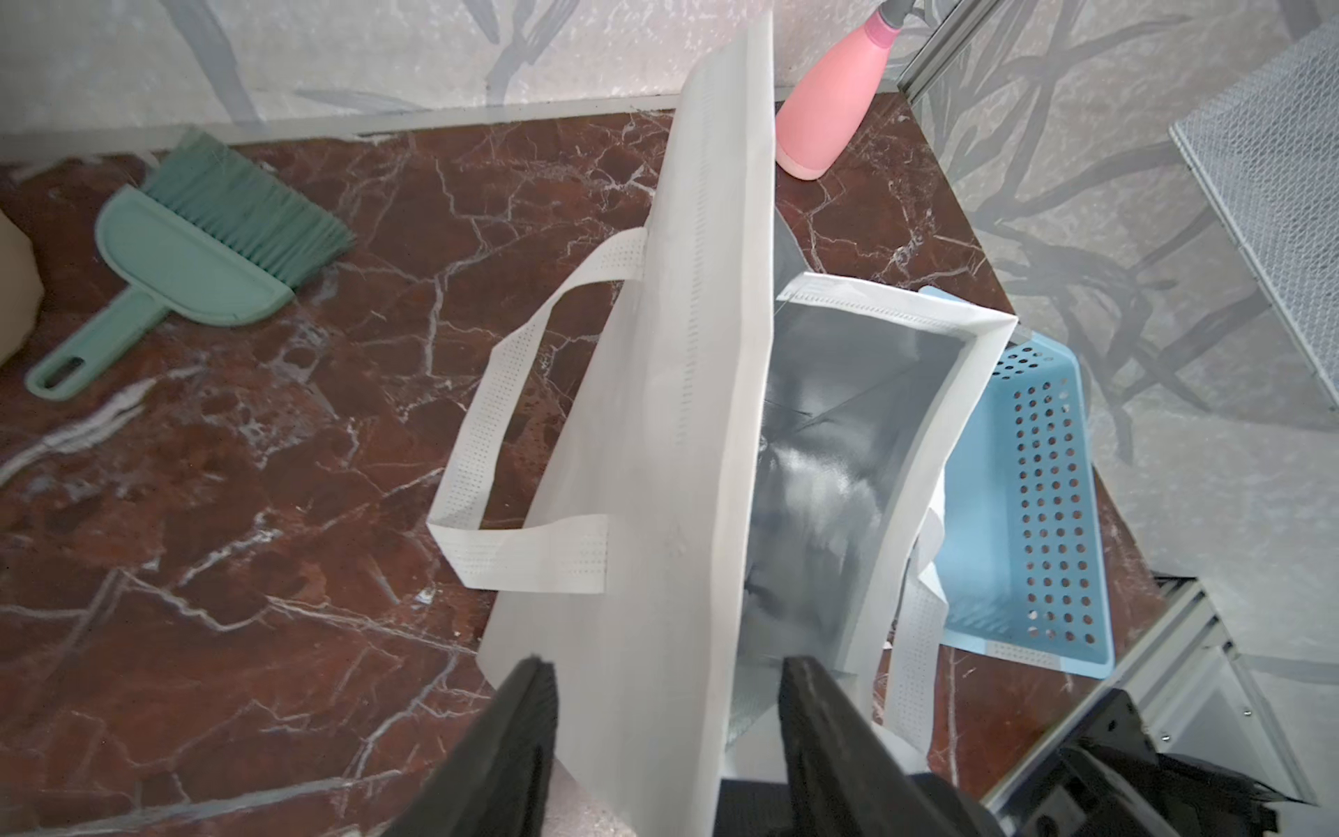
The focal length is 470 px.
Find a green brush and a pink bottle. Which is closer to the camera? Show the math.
Green brush: at (211, 239), depth ≈ 33.4 cm
Pink bottle: at (825, 109), depth ≈ 48.7 cm
Compare the depths: 33.4 < 48.7
Closer to the camera: green brush
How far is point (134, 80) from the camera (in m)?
0.34
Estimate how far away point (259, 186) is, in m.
0.35
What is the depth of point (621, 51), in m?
0.48
